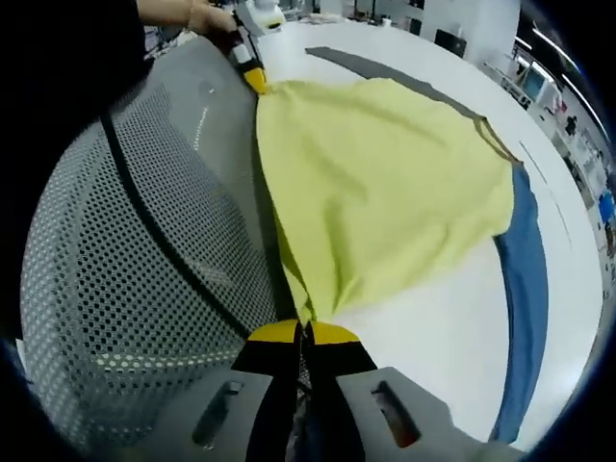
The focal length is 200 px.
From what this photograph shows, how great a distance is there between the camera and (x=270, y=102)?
0.260m

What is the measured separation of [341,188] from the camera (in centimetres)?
18.4

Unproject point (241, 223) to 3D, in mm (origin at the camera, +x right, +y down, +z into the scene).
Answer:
(-49, -6, 155)

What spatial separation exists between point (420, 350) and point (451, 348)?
0.034m

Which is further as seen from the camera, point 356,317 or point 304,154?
point 304,154

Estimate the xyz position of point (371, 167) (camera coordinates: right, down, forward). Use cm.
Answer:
(6.8, -6.5, 19.2)

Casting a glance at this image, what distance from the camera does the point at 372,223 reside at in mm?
164

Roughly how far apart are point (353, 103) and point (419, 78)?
0.271 metres

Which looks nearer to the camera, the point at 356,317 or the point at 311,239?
the point at 356,317

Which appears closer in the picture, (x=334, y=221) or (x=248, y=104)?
(x=334, y=221)

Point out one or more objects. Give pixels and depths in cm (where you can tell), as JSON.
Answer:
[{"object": "blue band", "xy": [527, 289]}, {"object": "garment", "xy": [385, 192], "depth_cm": 17.8}]

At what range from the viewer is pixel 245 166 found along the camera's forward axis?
189 millimetres

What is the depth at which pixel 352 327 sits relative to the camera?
135 millimetres

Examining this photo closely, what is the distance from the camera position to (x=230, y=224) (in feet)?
0.472

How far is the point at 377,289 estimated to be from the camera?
0.143 m

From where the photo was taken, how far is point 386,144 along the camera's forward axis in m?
0.204

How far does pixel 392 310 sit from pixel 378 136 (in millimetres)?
189

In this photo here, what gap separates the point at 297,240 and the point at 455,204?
6.40 inches
